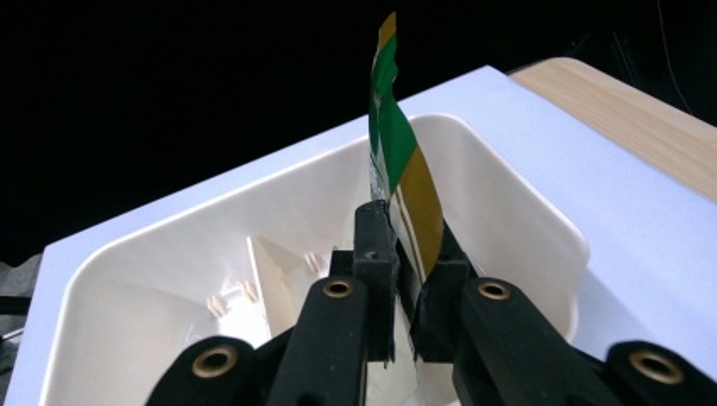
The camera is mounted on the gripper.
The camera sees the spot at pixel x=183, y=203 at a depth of 36.1 cm.
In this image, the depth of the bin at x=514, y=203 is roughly 18.7 cm.
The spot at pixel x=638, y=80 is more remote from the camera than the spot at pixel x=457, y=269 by 103.7 cm.
